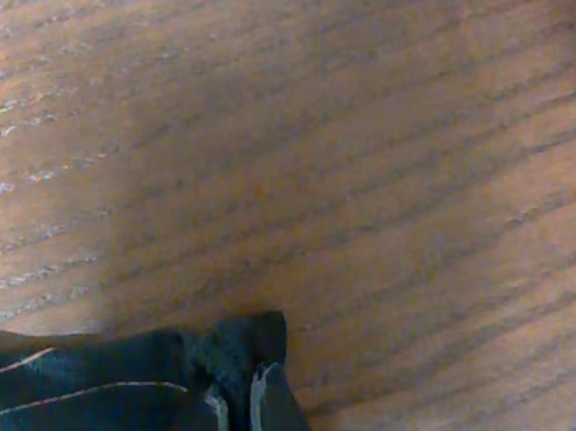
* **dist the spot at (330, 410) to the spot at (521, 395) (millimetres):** 36
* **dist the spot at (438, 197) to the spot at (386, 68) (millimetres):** 27
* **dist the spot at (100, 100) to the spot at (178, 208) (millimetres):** 26
